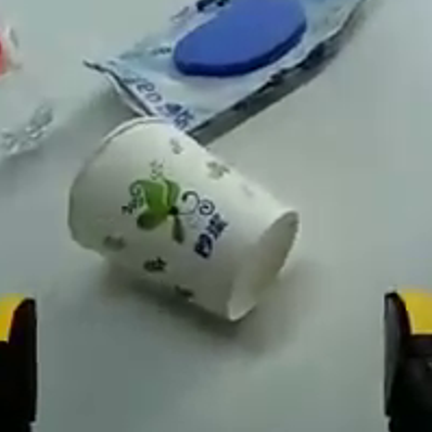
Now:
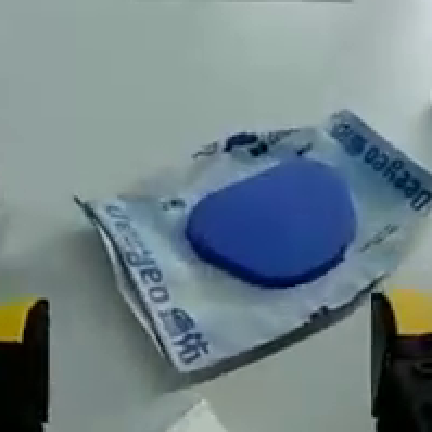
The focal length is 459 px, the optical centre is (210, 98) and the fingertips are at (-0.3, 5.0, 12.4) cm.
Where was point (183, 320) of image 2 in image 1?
[174, 107]
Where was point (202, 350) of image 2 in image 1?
[190, 119]
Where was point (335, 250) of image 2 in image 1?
[288, 35]
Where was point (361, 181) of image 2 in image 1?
out of view
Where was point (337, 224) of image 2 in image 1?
[289, 21]
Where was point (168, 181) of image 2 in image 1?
[154, 39]
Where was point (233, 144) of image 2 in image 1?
[202, 5]
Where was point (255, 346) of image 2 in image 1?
[228, 107]
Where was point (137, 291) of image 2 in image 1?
[137, 99]
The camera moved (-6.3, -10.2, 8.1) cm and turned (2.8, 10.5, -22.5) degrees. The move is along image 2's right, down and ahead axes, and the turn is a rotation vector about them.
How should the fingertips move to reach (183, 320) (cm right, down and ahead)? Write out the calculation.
In image 1: (174, 107)
Lens distortion: too large to triangulate
Depth ~ 19.3 cm
Right of the camera ~ -1.2 cm
Down from the camera ~ 10.2 cm
Offset = (right, down, depth) - fingertips = (-1.2, 10.2, 19.3) - (-0.3, 5.0, 12.4) = (-0.9, 5.2, 6.9) cm
Would the fingertips close on that exact spot? no
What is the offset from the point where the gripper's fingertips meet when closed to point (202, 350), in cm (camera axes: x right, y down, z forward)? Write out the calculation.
In image 1: (190, 119)
Lens distortion: too large to triangulate
Depth ~ 18.3 cm
Right of the camera ~ -0.3 cm
Down from the camera ~ 11.3 cm
Offset = (right, down, depth) - fingertips = (-0.3, 11.3, 18.3) - (-0.3, 5.0, 12.4) = (0.0, 6.3, 5.9) cm
Would the fingertips close on that exact spot? no
